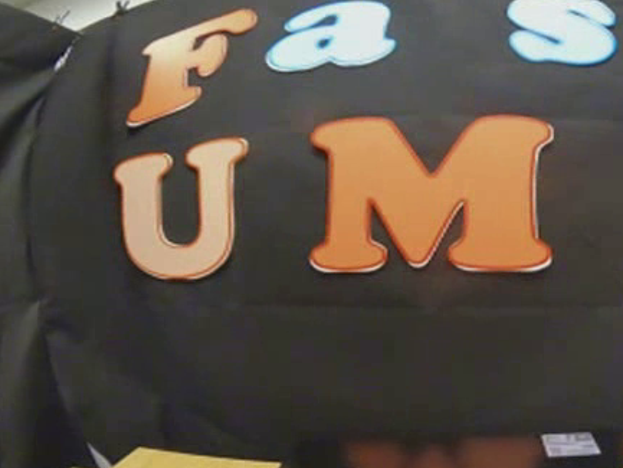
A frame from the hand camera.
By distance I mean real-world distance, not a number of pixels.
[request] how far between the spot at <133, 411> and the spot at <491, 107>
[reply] Straight line: 837 mm.
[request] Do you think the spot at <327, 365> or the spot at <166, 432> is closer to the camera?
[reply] The spot at <327, 365>, I think.
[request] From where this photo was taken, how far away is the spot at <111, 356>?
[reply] 807 mm from the camera.
